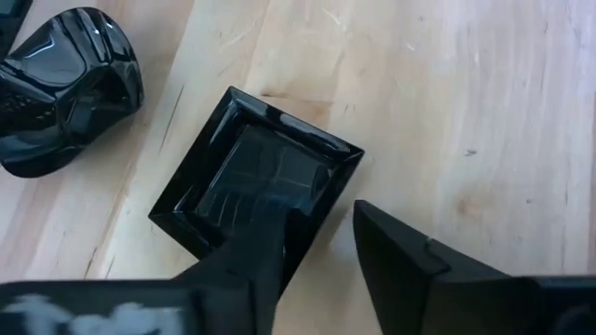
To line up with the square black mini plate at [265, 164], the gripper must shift left.
